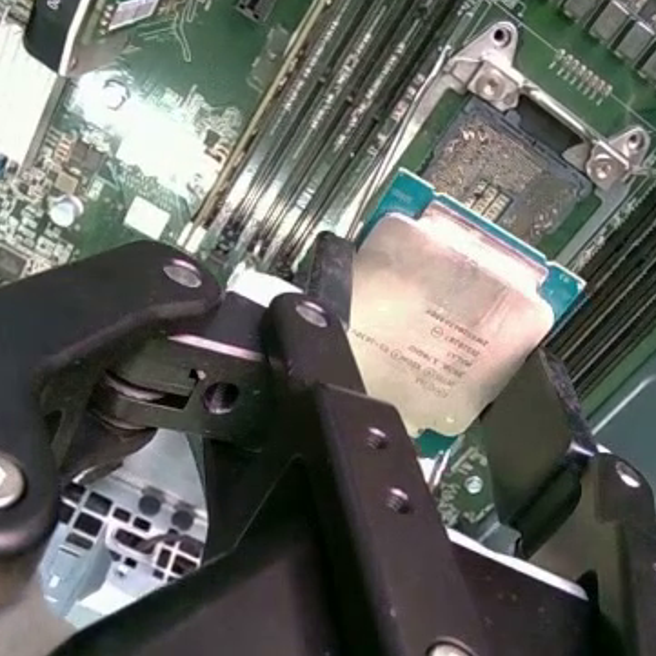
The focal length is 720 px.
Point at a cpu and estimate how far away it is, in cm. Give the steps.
Pixel: (455, 318)
Endpoints: (353, 261), (517, 370)
Apparent size = sqrt((517 - 353)^2 + (370 - 261)^2) = 197 px
True size ≈ 4.2 cm
Depth = focal length * true size / apparent size = 720 * 4.2 / 197 = 15.4 cm
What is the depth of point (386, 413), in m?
0.092
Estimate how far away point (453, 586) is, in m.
0.071
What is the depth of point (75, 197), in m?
0.250
